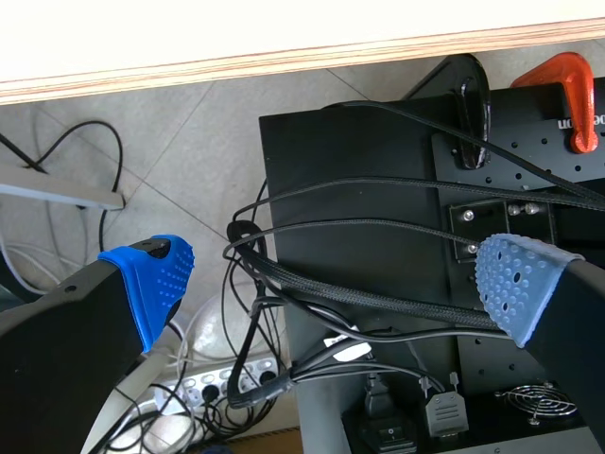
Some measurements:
camera-to-surface at [432, 52] distance (cm): 13.7
the surface at [416, 174] depth value (cm): 36.2
range to the surface at [502, 247] (cm): 10.0
closest to lens, the surface at [316, 113] or the surface at [106, 223]: surface at [316, 113]
range to the surface at [294, 375] (cm): 34.5
the surface at [145, 198] depth (from camera) (cm): 88.2
range the surface at [502, 247] to the surface at [145, 198] (cm): 89.9
